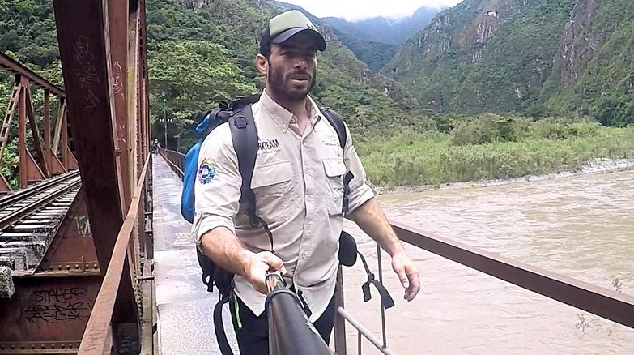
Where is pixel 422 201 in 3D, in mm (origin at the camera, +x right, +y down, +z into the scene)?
(2884, 634, 18125)

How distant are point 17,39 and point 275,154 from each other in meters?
29.6

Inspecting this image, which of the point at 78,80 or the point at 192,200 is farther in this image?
the point at 78,80

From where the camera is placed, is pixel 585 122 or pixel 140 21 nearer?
pixel 140 21

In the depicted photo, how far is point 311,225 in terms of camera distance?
1812mm

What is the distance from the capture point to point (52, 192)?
10173 millimetres

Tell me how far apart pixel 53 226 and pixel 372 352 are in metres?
2.99

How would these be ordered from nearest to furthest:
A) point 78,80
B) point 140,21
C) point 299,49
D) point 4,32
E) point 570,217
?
point 299,49
point 78,80
point 140,21
point 570,217
point 4,32

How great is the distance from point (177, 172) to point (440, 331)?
10.9 metres

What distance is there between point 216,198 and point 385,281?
23.2 feet

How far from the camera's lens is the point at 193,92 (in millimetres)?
30942

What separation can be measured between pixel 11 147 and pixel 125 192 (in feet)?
66.6

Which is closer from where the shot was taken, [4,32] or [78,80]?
[78,80]

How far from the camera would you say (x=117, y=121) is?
3.06 m

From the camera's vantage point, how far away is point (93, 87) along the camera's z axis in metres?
2.34

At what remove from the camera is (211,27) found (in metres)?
43.1

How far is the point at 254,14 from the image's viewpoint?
45.9 meters

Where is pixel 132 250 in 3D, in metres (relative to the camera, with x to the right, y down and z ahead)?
(-1.07, 0.42, 3.62)

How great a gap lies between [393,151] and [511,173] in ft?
17.6

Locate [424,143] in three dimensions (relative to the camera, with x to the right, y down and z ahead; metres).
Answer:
(5.11, -1.70, 31.14)

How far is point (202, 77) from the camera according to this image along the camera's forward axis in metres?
30.7

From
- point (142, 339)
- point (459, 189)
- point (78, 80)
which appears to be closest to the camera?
point (78, 80)

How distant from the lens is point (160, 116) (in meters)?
32.2
